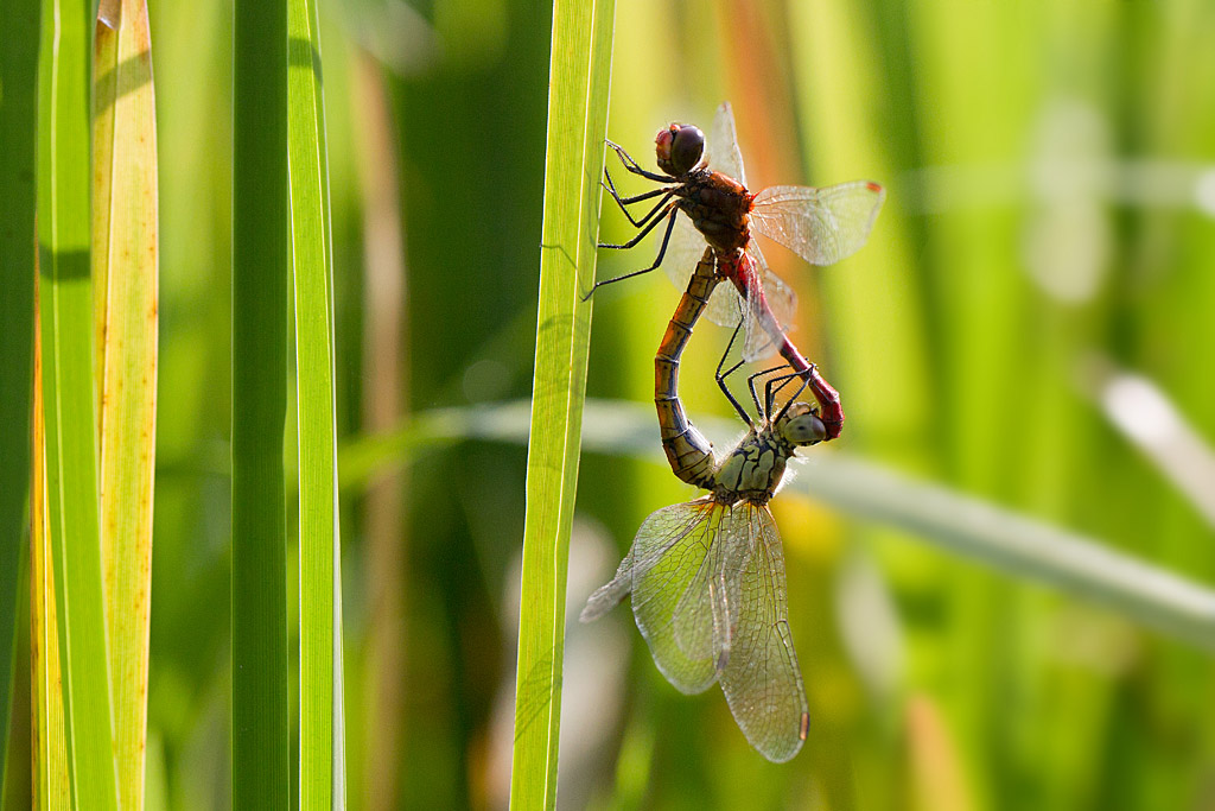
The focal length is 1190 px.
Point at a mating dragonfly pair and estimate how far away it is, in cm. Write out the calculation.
Location: (727, 526)
Endpoints: (727, 103), (752, 746)
Apparent size = sqrt((752 - 727)^2 + (746 - 103)^2) = 643 px
Real size ≈ 6.7 cm
Depth = focal length * real size / apparent size = 1190 * 6.7 / 643 = 12.4 cm
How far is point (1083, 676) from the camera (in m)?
0.153
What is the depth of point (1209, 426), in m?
0.161
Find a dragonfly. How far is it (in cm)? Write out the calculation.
Location: (719, 551)
Endpoints: (705, 252), (763, 755)
Apparent size = sqrt((763 - 705)^2 + (755 - 252)^2) = 506 px
Real size ≈ 5.2 cm
Depth = focal length * real size / apparent size = 1190 * 5.2 / 506 = 12.2 cm
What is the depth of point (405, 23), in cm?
16.9
